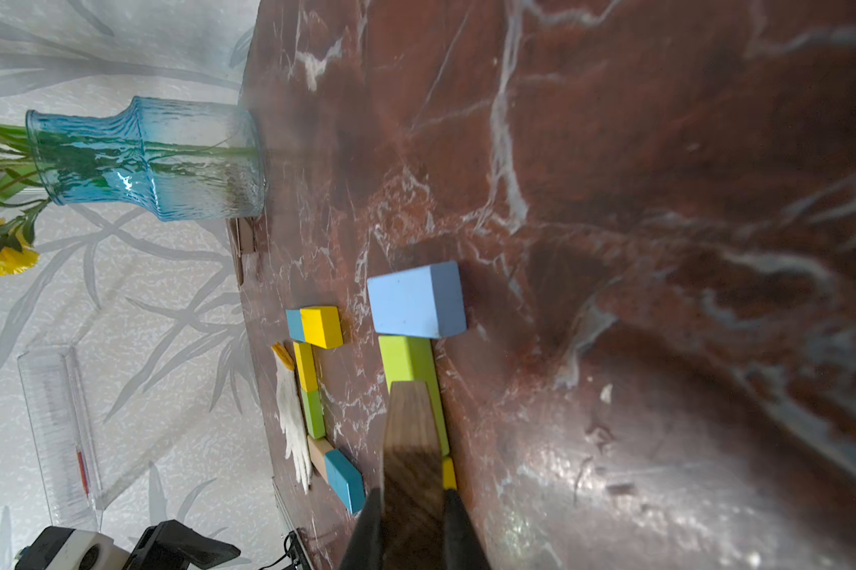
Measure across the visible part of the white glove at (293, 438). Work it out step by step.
Physical size ≈ 19.4 cm
Endpoints: (281, 360), (302, 488)
Size in the image = √((302 - 281)² + (488 - 360)²) = 130 px
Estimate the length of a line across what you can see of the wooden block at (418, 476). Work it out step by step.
Physical size ≈ 1.4 cm
Endpoints: (383, 476), (442, 476)
Size in the image = 442 - 383 = 59 px
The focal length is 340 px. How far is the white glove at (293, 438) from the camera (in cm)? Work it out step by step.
Distance = focal length × physical size / size in the image = 340 × 19.4 / 130 = 50.7 cm
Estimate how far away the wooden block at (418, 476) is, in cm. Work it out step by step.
Distance = focal length × physical size / size in the image = 340 × 1.4 / 59 = 8.1 cm
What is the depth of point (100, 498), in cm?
74.0
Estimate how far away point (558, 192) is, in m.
0.103
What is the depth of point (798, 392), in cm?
6.8
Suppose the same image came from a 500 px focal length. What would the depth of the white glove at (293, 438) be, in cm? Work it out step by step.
Distance = focal length × physical size / size in the image = 500 × 19.4 / 130 = 74.6 cm
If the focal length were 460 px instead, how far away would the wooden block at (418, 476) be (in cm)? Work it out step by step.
Distance = focal length × physical size / size in the image = 460 × 1.4 / 59 = 10.9 cm
